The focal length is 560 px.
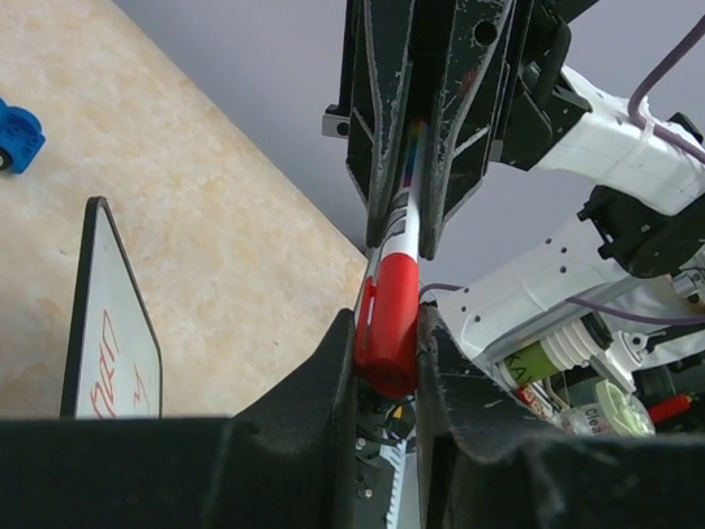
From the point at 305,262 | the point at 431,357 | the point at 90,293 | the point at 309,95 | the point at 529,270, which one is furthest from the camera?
the point at 309,95

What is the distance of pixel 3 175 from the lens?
49.9 cm

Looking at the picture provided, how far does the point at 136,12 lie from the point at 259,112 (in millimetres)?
217

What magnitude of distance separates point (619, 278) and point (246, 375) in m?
0.380

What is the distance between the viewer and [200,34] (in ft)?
2.661

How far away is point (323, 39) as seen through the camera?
30.85 inches

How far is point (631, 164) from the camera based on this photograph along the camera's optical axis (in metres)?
0.402

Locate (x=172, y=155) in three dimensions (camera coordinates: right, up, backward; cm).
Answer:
(-21.2, 12.9, -67.8)

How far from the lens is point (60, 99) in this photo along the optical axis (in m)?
0.593

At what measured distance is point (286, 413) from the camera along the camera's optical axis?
0.264 feet

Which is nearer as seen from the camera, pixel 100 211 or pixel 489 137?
pixel 489 137

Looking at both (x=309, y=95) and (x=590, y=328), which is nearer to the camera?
(x=309, y=95)

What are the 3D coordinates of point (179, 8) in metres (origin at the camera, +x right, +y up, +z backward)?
(-0.243, 0.361, -0.796)

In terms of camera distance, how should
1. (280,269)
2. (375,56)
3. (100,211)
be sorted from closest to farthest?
(375,56), (100,211), (280,269)

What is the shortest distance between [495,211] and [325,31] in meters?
0.374

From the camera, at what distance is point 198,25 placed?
80.3 cm

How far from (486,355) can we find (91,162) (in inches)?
27.59

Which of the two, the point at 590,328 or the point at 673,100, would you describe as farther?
the point at 590,328

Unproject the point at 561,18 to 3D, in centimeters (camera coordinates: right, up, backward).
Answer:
(11.2, 13.2, -29.0)

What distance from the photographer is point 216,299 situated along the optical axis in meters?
0.608

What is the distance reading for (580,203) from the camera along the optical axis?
2.781ft

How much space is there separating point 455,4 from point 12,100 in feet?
1.668

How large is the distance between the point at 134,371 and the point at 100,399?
8.7 centimetres
